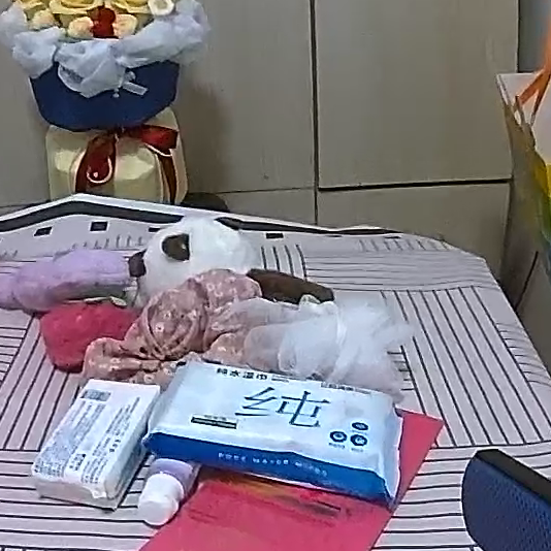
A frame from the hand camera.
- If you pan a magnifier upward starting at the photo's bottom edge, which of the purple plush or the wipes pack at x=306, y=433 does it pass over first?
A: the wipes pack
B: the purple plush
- A: the wipes pack
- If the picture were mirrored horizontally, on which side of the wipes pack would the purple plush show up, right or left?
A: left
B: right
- B: right
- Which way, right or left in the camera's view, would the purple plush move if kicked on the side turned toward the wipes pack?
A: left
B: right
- A: left
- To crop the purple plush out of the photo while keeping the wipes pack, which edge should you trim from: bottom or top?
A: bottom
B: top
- B: top
